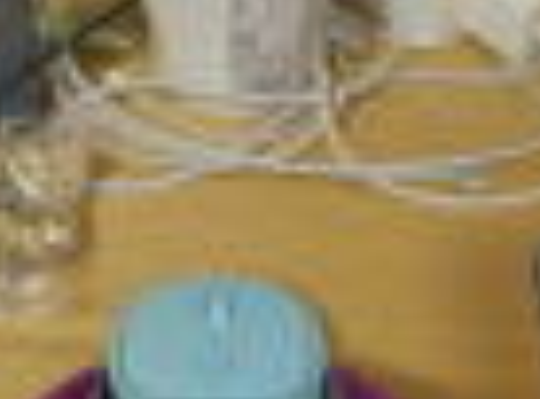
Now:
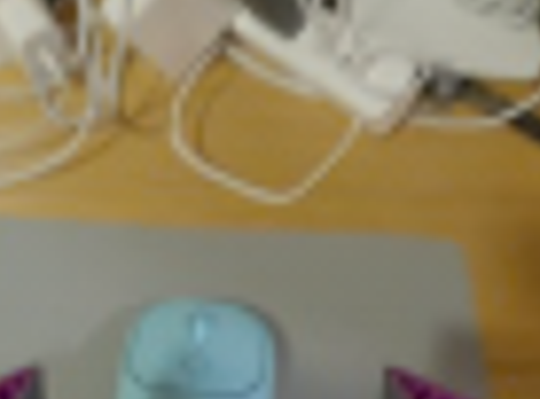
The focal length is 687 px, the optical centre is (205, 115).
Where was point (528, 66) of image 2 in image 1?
out of view
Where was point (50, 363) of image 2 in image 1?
out of view
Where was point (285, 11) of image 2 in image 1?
out of view
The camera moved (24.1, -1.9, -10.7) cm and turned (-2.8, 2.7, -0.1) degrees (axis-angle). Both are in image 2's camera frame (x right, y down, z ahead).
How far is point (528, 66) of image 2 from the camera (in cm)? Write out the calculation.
Same point in image 1: out of view, so can't triangulate
Estimated depth ≈ 42.6 cm
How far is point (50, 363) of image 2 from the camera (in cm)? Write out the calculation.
Same point in image 1: out of view, so can't triangulate
Estimated depth ≈ 29.4 cm
